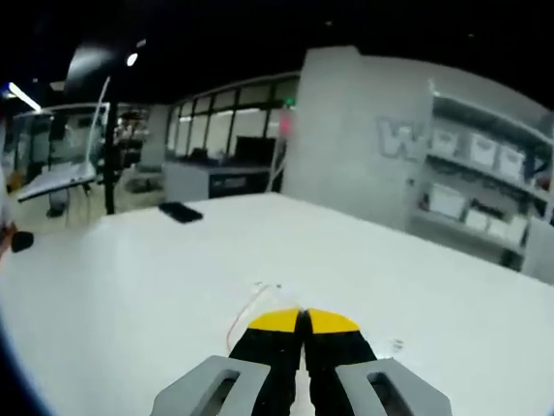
distance from camera to the spot at (407, 321): 24 cm
distance camera to the spot at (174, 104): 486 cm
distance camera to the spot at (327, 197): 255 cm
the spot at (362, 133) observed depth: 225 cm
measured depth of the spot at (471, 239): 148 cm
the spot at (378, 281) depth from viewpoint: 36 cm
true distance the spot at (362, 133) to the spot at (327, 197): 95 cm
the spot at (315, 235) camera depth: 55 cm
